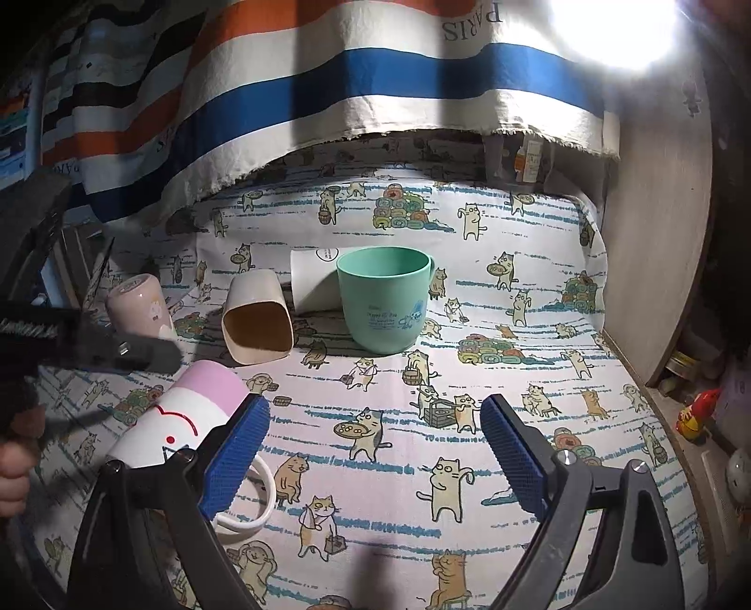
Is a small leftward camera yaw a good way to centre the beige square cup @ 256,324? Format: JSON
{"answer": "yes"}
If this shot were displayed unmirrored, unlike a selfie preview, is the beige square cup @ 256,324 on the right or left of the green cup @ 384,282? Format: JSON
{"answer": "left"}
